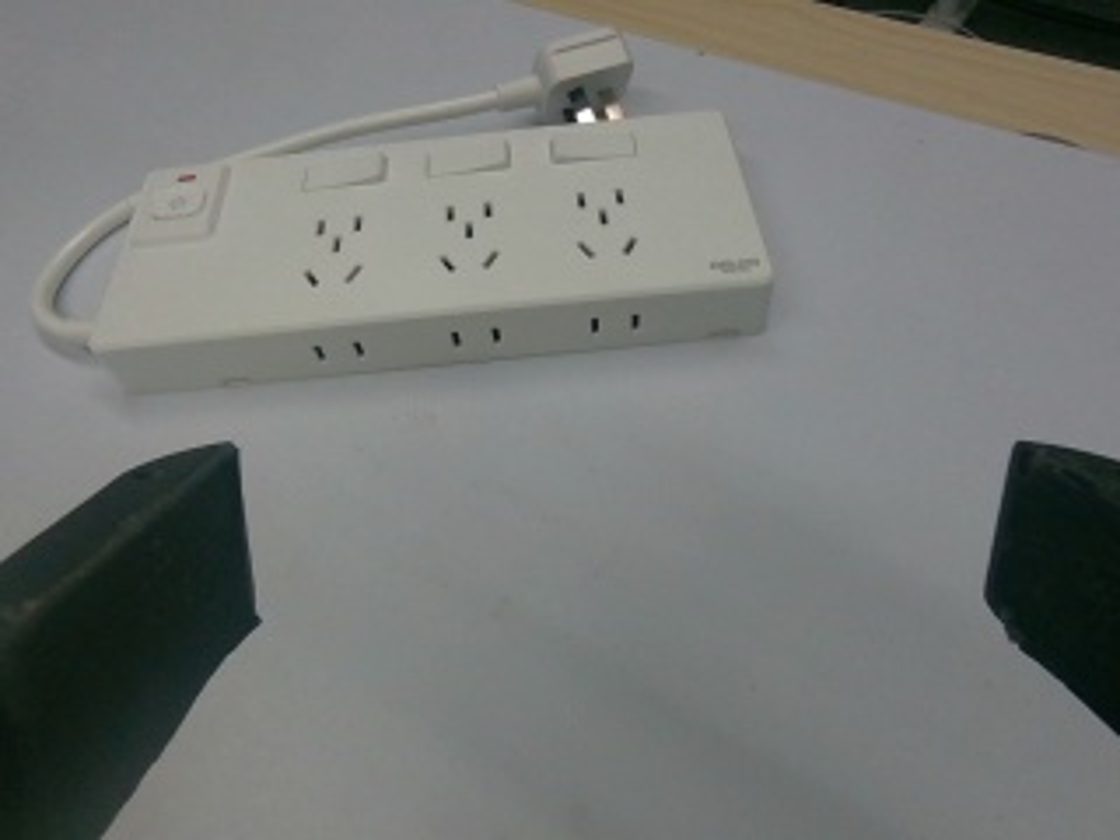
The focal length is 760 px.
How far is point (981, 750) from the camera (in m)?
0.17
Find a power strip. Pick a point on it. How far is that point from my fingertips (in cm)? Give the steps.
Where the fingertips would meet: at (604, 463), depth ≈ 11.2 cm
Power strip: at (446, 239), depth ≈ 24.8 cm
Forward = object depth − fingertip depth = 24.8 − 11.2 = 13.6 cm
Right of the fingertips ≈ -4.1 cm
Down from the fingertips ≈ -6.5 cm
Total distance = √(forward² + right² + down²) = √(13.6² + (-4.1)² + (-6.5)²) = 15.6 cm
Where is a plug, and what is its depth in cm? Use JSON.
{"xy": [582, 71], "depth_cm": 28.3}
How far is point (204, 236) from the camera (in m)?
0.26
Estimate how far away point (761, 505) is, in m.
0.21
